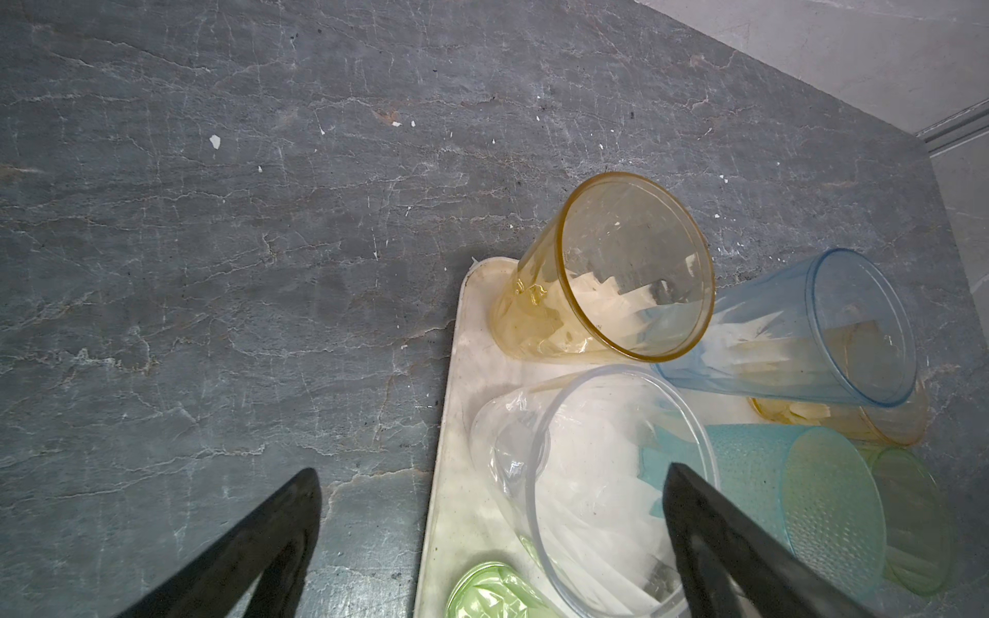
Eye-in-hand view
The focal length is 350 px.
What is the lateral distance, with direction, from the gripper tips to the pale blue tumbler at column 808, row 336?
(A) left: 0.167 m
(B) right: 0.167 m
B
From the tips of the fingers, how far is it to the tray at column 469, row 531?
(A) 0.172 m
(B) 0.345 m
A
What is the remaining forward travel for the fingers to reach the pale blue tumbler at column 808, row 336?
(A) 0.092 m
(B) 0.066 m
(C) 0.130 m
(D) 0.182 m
A
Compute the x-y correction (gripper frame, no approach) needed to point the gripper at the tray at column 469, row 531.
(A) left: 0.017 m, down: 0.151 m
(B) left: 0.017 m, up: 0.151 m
A
